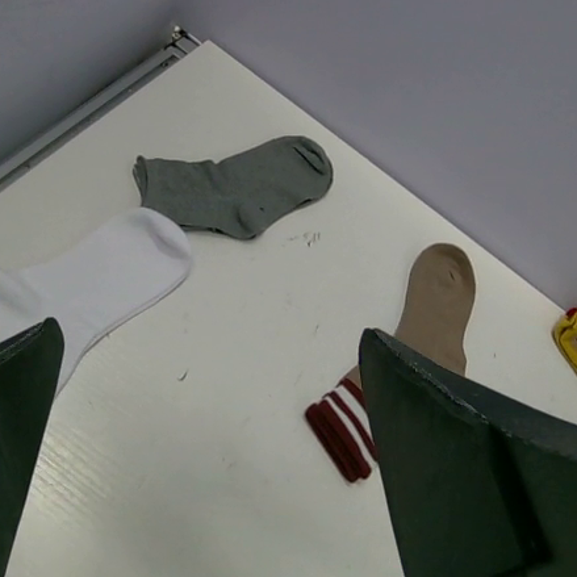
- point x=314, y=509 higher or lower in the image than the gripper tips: lower
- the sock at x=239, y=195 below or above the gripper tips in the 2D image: above
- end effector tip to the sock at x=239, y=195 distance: 15.5 inches
